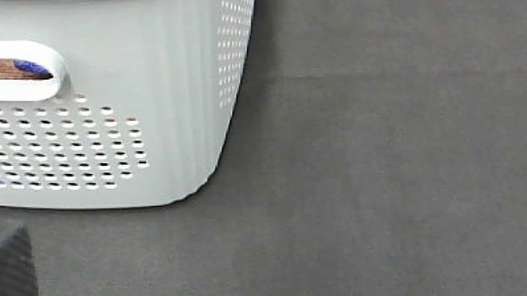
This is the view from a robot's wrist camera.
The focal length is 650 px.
<question>Turning the camera which way, left or right, would succeed in moving the grey perforated basket at [133, 92] toward the centre of the frame?
Options: right | left</question>
<answer>left</answer>
<question>Want the grey perforated basket at [133, 92] farther from the image centre? Push it from which side, left or right?
Options: left | right</question>
<answer>right</answer>
